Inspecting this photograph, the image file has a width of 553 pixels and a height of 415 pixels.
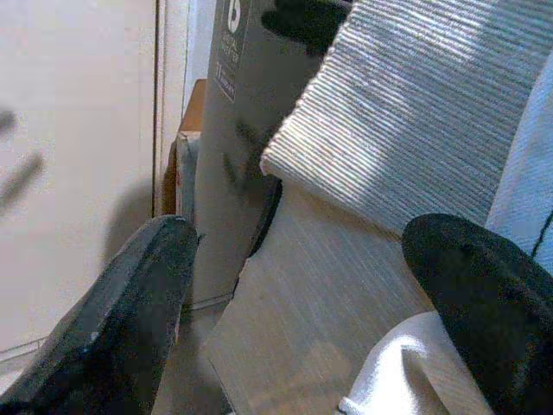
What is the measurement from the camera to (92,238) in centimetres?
72.1

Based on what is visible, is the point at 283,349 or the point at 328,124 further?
the point at 283,349

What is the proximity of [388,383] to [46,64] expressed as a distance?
613 mm

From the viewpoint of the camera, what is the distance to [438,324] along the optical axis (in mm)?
87

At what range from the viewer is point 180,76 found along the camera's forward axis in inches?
24.13

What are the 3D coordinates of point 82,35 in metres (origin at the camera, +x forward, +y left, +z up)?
(0.518, 0.283, 0.247)

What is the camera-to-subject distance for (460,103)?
94 millimetres

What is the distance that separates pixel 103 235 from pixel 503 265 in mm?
777

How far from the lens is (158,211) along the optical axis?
2.501ft

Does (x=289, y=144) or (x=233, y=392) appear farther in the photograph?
(x=233, y=392)

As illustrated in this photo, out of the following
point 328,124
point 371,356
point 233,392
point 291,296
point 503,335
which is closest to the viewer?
point 503,335

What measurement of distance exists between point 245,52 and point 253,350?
0.185 meters

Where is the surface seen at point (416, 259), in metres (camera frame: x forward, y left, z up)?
(0.095, -0.039, -0.016)

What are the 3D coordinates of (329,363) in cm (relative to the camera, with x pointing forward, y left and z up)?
(15.2, -2.4, -7.0)

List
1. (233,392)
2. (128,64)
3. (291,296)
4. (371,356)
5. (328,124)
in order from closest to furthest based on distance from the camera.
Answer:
(371,356)
(328,124)
(291,296)
(233,392)
(128,64)

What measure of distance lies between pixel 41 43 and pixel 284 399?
1.848 feet

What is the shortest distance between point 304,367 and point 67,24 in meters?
0.564

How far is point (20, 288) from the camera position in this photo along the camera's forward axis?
2.285 ft

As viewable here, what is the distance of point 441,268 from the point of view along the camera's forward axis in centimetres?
8.5

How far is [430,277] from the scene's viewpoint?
9.0 cm

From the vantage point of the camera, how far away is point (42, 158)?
22.94 inches

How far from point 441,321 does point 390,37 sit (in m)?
0.082
